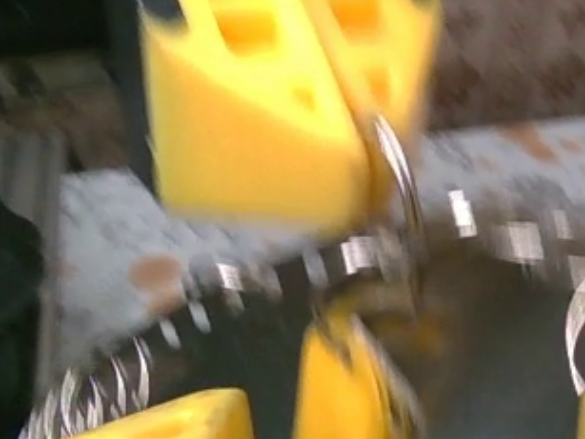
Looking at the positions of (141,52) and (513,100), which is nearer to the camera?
(141,52)

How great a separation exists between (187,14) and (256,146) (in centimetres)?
2.3

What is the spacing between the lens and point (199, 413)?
87 millimetres

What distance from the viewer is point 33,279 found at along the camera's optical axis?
0.432 m

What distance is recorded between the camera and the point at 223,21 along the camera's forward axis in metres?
0.116

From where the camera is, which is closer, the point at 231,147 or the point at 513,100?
the point at 231,147

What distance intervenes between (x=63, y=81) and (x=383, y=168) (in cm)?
9.4

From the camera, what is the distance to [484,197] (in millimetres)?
675

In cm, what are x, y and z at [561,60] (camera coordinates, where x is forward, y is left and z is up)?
(82.2, -31.2, 18.4)

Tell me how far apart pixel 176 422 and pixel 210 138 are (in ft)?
0.145

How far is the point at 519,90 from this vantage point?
2.749 ft

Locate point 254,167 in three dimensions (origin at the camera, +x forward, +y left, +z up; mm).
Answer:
(114, 5, 8)

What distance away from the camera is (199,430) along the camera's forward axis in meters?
0.083

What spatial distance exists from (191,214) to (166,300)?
459 millimetres

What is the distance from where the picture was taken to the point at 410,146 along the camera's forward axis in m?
0.113

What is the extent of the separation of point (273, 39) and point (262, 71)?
1.1cm

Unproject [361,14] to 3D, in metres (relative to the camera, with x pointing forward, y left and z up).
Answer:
(0.124, -0.012, 0.035)

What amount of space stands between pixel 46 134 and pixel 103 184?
0.104 m

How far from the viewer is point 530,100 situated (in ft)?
2.787

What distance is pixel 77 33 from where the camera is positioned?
0.539ft
